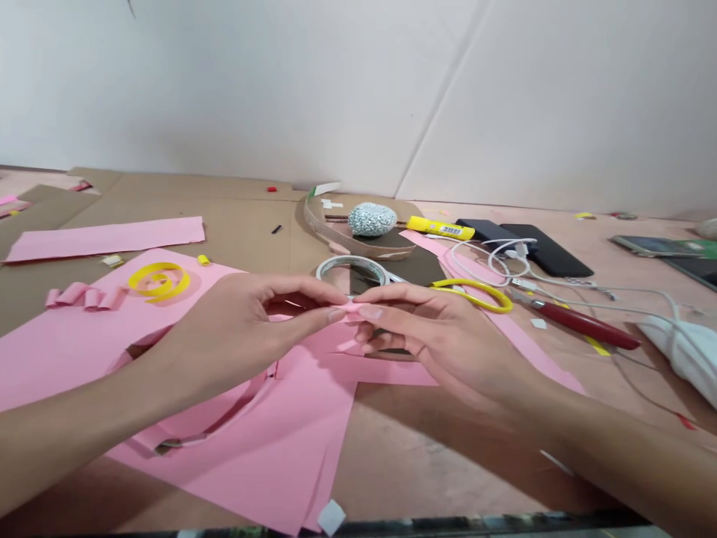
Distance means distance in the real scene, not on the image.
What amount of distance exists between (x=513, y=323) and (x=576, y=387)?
90mm

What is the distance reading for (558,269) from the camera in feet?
1.44

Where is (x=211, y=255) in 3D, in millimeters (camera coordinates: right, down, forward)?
(-195, -24, 288)

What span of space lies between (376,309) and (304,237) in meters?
0.22

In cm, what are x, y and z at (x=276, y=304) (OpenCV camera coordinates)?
(-7.2, 4.1, 19.9)

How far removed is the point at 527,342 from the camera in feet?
0.99

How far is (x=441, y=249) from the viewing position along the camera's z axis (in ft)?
1.39

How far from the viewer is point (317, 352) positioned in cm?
22.4

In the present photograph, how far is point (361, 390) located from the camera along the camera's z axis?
0.695 ft

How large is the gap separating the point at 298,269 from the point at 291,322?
0.17 meters

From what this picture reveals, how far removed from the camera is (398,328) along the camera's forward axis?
6.87 inches

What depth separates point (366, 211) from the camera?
14.51 inches

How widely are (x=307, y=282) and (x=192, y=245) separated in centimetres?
23.5

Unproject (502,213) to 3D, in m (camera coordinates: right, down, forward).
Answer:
(0.332, -0.172, 0.608)

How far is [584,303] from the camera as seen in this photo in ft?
1.30

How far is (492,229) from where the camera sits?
47.3 cm
